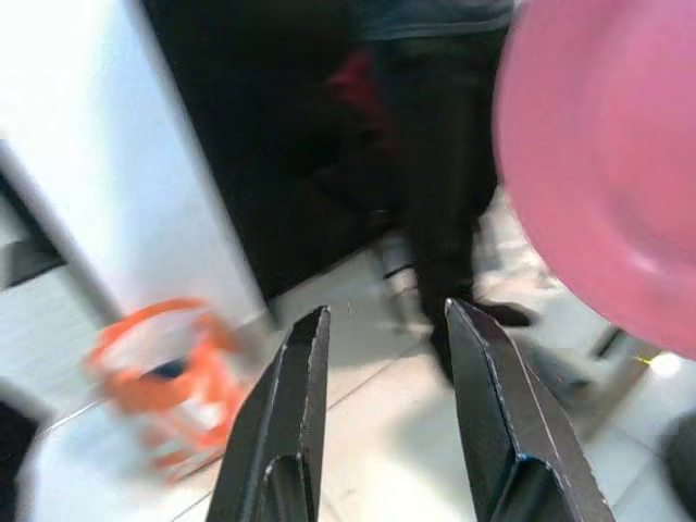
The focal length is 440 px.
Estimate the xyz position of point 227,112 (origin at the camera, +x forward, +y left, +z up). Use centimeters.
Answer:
(90.5, 25.9, 30.2)

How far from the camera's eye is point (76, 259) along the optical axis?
0.880 m

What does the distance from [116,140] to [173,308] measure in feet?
1.224

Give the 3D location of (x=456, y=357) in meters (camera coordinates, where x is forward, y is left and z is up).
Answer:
(0.097, -0.022, -0.021)

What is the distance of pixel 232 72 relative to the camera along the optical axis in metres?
0.875

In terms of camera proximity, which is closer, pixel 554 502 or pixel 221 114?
pixel 554 502

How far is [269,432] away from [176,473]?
1.002 meters

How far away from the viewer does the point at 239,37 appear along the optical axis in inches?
33.58

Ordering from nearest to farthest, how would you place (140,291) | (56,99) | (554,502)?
(554,502), (56,99), (140,291)

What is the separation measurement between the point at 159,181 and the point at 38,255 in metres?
0.272

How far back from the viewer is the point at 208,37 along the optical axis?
2.730ft

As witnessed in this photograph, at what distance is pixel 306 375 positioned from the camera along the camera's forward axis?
0.268 ft

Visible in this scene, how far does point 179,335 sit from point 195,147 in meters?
0.421

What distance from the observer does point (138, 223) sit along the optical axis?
91.3cm

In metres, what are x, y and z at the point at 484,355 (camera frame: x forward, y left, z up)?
(0.084, -0.025, -0.018)

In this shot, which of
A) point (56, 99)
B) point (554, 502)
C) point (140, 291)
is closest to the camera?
point (554, 502)

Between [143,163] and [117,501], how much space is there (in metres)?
0.701

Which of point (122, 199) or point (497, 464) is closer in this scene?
point (497, 464)

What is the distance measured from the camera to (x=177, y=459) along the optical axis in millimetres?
894

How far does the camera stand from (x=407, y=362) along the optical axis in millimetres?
1069

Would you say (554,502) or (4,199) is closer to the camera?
(554,502)

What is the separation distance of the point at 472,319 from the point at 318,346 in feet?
0.109

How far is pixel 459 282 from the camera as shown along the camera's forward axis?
97.9 centimetres
